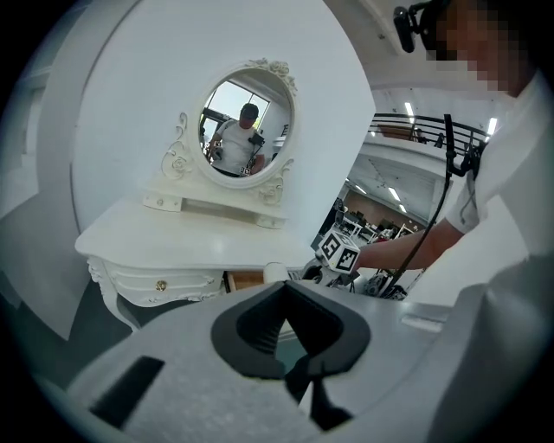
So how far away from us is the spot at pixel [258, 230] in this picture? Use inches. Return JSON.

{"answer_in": 26.8}

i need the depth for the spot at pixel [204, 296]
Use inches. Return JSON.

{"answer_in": 16.7}

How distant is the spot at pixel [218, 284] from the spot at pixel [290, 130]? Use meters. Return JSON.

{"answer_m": 0.836}

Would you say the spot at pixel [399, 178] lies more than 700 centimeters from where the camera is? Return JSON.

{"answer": false}

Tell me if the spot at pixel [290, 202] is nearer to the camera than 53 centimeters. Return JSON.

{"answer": false}

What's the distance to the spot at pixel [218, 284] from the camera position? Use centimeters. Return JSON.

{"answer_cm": 42.7}

